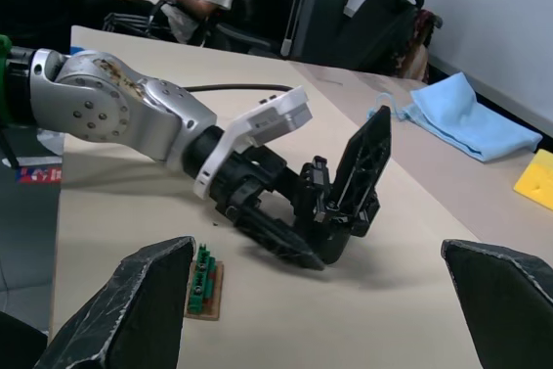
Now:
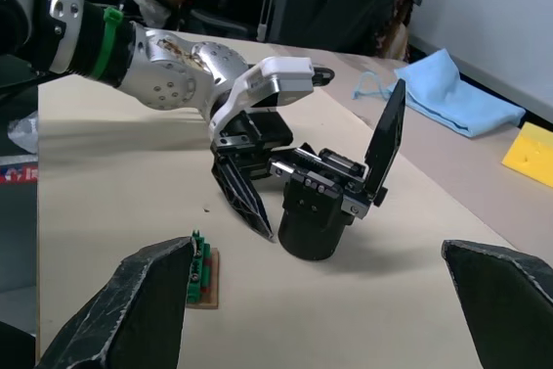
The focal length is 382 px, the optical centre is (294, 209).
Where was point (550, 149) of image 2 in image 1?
out of view
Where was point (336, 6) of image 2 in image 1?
[358, 25]
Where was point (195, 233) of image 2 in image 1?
[202, 246]
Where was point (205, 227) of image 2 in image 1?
[212, 241]
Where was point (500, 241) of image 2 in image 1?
hidden
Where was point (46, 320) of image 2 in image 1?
[58, 321]
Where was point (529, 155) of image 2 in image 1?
[541, 182]
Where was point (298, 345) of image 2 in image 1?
[292, 360]
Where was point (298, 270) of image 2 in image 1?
[299, 287]
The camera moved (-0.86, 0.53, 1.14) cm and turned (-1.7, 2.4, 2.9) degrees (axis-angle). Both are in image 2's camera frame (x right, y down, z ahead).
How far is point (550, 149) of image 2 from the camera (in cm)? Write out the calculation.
In image 1: out of view, so can't triangulate
Estimated depth ≈ 51.8 cm
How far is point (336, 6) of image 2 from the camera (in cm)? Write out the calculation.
In image 1: (358, 25)
Lens distortion: small
Without the rotation = (358, 25) rotated by (1.7, -2.4, -2.9) degrees = (333, 9)
Disparity in x = 333 - 336 = -3 px, too small to triangulate
Estimated depth ≈ 101.9 cm
